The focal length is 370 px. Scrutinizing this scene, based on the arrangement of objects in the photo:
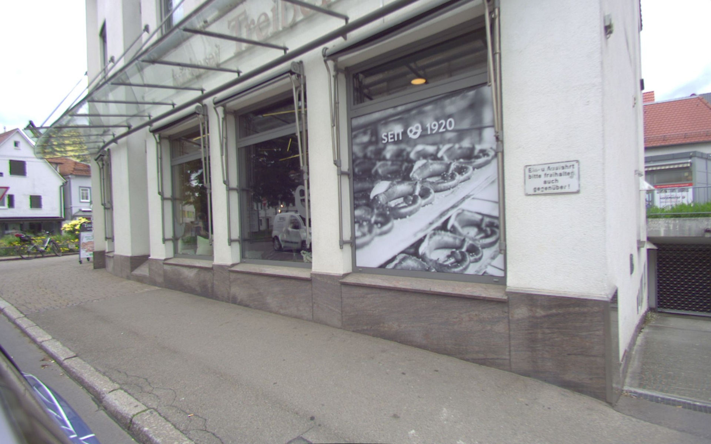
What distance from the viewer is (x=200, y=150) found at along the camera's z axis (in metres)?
6.55

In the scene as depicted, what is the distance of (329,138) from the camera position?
14.4 ft

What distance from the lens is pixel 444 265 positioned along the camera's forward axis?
365 cm

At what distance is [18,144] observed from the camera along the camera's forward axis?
32215 mm

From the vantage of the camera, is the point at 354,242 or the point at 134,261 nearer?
the point at 354,242

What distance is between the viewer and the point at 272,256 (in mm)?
5642

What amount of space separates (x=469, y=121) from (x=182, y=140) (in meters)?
6.33

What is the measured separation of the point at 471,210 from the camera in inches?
137

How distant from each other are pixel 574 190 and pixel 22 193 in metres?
42.3

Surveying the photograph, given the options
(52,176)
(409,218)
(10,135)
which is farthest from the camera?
(52,176)

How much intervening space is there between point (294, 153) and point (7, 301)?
6.48 meters

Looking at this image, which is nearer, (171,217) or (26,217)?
(171,217)

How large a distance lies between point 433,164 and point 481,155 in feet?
1.57

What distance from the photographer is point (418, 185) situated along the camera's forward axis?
382cm

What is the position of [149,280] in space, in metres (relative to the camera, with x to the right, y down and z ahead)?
(-4.13, 1.20, 7.61)

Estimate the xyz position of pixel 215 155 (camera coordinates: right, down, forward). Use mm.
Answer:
(-2162, -1014, 5950)

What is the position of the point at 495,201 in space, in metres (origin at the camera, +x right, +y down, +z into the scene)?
(1.31, -0.17, 3.33)

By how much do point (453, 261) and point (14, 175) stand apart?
136 ft

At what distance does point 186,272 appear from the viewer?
6630 millimetres

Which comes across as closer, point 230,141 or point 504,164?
point 504,164

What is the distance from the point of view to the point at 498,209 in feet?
10.9

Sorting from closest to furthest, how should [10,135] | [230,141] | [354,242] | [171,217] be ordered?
[354,242] < [230,141] < [171,217] < [10,135]

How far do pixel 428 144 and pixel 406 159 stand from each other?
0.28 m
